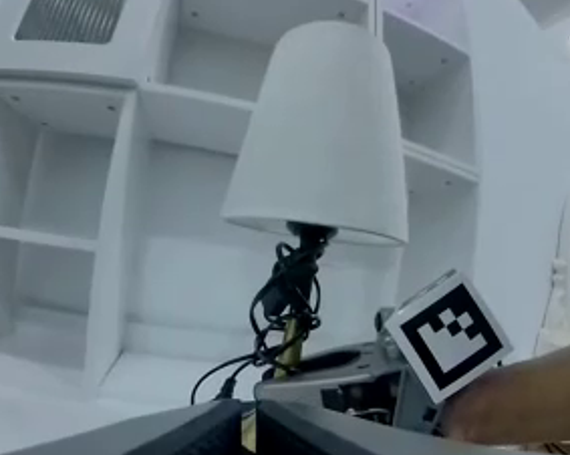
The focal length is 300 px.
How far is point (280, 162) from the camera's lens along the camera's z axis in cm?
21.9

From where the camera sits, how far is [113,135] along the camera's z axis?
58.5 cm

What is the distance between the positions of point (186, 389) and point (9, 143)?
57.5 cm

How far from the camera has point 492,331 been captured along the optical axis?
6.92 inches

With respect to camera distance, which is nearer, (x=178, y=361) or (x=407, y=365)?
(x=407, y=365)

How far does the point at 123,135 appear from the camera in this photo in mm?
407

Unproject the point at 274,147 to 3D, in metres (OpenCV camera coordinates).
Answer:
(-0.007, -0.059, 0.224)

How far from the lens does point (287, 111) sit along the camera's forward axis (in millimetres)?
230

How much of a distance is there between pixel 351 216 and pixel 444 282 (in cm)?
7.6

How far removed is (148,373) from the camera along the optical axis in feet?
1.661

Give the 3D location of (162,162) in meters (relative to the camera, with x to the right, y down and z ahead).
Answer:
(-0.277, -0.153, 0.654)

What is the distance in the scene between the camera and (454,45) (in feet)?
2.086

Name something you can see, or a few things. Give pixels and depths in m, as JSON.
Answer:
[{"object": "lamp", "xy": [317, 133], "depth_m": 0.217}]

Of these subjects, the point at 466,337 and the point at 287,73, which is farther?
the point at 287,73

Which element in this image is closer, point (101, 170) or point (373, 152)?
point (373, 152)

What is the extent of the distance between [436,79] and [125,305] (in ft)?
3.147

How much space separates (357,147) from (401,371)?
0.158 meters

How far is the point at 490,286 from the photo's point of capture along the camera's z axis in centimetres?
86.0
